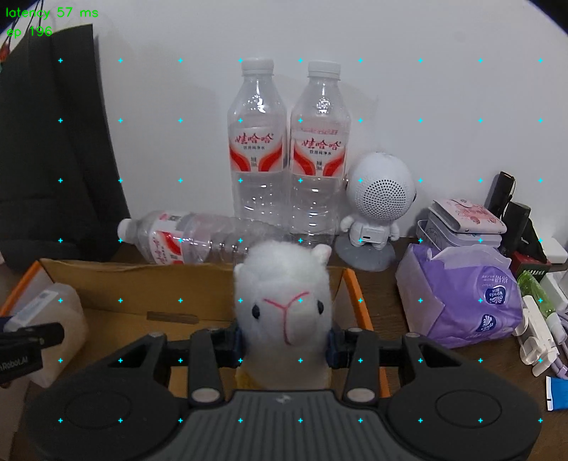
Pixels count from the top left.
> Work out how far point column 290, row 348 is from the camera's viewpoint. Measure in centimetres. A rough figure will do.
Roughly 10 centimetres.
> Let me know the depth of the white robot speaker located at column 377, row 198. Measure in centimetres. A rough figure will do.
It's about 26 centimetres away.
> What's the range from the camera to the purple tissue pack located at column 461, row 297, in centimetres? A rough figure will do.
Roughly 20 centimetres from the viewpoint.
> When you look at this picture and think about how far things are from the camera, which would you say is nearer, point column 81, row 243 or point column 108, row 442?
Point column 108, row 442, it seems.
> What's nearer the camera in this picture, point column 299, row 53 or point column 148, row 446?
Point column 148, row 446 sits closer.
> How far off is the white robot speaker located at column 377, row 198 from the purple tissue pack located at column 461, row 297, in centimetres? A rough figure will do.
About 13 centimetres apart.
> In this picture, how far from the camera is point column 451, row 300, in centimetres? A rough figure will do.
It's about 20 centimetres away.
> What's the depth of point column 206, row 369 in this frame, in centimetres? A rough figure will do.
7 centimetres from the camera.
